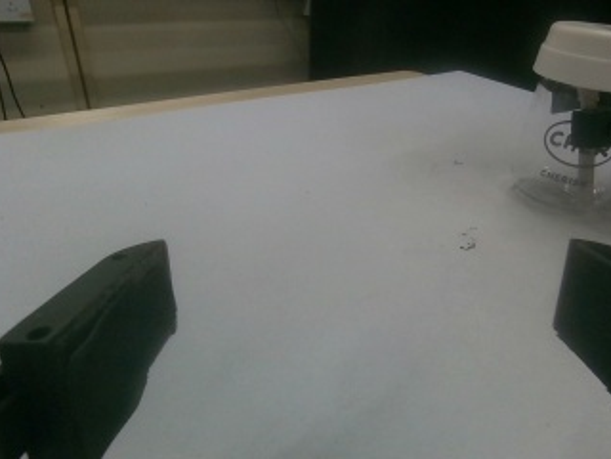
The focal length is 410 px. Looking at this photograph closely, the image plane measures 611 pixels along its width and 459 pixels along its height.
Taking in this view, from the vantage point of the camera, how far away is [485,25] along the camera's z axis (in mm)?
839

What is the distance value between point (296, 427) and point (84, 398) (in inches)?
3.96

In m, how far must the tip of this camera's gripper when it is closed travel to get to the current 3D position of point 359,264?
0.12

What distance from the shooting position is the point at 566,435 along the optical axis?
0.492 feet

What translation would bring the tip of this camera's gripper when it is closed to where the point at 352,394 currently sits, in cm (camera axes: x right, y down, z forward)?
(0.3, 5.7, 4.7)

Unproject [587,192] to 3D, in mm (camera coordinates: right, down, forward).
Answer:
(200, -26, 283)

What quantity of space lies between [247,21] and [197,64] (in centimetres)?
25.1

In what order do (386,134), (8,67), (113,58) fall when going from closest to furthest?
(386,134) → (8,67) → (113,58)

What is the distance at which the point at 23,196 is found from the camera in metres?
0.27

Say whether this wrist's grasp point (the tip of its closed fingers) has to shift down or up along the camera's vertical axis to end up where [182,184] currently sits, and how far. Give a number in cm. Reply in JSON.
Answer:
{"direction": "up", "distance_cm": 3.8}

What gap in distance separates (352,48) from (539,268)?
1.25m

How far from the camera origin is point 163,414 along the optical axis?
14.8 cm

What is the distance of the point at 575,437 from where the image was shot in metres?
0.15

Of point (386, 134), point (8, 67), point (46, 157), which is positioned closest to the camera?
point (46, 157)

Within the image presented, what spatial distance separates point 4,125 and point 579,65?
447mm

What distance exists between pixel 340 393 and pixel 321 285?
0.06 m

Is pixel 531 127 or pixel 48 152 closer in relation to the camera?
pixel 531 127

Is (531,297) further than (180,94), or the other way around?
(180,94)

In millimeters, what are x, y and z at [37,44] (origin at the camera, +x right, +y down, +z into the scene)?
(-764, -526, 1198)

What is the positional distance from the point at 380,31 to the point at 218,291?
1.15 metres

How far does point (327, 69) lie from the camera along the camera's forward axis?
1538mm

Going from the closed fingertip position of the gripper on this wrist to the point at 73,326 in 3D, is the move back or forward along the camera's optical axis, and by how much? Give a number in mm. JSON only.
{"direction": "back", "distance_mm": 51}

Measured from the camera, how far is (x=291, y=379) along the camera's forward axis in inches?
6.43

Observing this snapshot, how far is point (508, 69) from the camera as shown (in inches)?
32.18

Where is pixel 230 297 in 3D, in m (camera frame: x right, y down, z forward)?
(-0.036, 0.032, 0.200)

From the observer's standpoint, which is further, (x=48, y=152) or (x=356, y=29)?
(x=356, y=29)

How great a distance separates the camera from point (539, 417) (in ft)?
0.51
